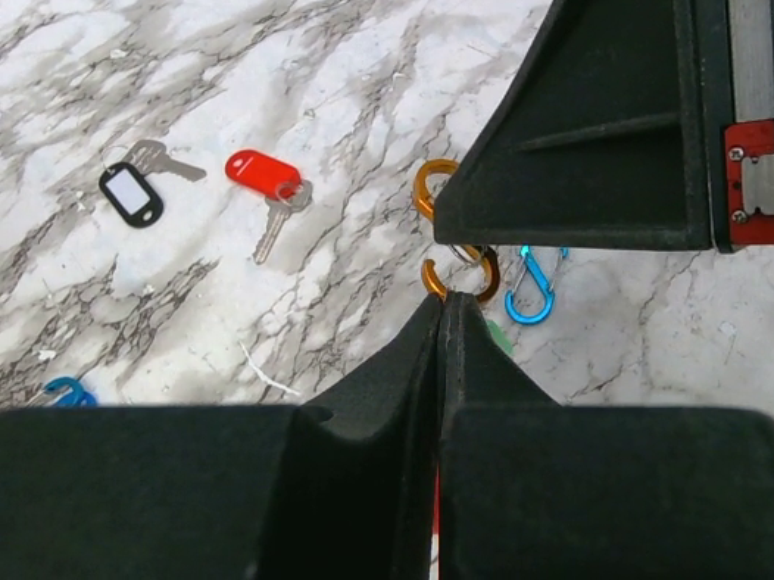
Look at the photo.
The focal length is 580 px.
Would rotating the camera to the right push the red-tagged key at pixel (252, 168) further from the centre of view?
Yes.

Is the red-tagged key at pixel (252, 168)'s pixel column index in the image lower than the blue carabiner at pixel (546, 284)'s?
Yes.

